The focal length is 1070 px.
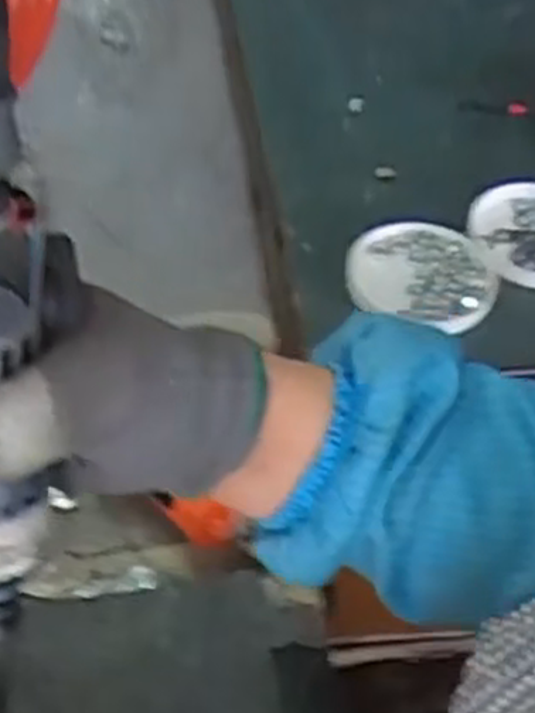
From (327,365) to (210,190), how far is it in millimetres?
473

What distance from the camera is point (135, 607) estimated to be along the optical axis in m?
0.59

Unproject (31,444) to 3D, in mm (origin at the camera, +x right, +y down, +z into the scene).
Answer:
(-69, 26, 310)

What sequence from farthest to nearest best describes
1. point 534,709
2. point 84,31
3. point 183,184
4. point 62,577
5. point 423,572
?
point 84,31
point 183,184
point 62,577
point 423,572
point 534,709

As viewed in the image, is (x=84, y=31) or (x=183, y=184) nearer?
(x=183, y=184)

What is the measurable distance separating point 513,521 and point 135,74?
2.296 feet

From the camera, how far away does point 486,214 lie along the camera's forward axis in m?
0.84

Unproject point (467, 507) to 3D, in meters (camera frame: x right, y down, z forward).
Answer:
(0.076, 0.057, 0.408)

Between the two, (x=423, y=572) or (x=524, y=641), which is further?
(x=423, y=572)

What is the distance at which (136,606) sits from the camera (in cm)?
59.5

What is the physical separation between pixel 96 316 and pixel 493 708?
0.16 meters

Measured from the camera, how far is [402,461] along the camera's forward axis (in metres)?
0.38

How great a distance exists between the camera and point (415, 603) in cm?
42.1

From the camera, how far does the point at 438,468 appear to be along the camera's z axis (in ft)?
1.34

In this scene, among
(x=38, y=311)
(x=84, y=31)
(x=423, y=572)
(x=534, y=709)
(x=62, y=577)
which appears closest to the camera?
(x=534, y=709)

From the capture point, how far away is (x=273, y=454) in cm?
39.8

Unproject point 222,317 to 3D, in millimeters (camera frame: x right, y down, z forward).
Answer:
(-31, -27, 752)

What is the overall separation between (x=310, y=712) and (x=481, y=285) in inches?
13.62

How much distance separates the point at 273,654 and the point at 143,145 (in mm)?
475

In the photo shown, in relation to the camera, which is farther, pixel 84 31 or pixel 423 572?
pixel 84 31

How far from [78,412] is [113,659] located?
0.991 feet

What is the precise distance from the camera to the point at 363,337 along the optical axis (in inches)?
15.99

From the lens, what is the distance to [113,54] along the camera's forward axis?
39.92 inches
